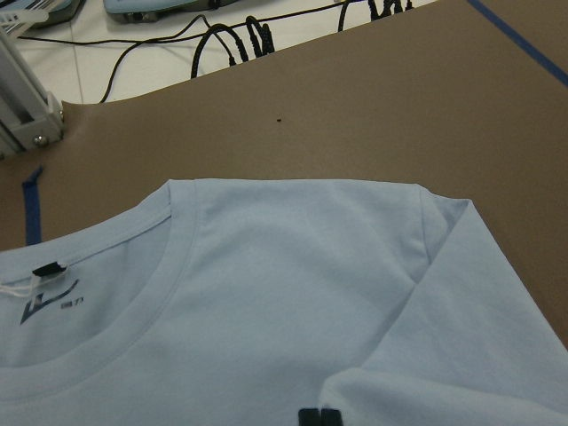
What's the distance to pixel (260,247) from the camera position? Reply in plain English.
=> It's 255 millimeters away.
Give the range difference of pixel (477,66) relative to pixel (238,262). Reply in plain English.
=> I'd say 79 millimeters.
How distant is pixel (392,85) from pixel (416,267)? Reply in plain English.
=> Around 158 millimeters, point to point.
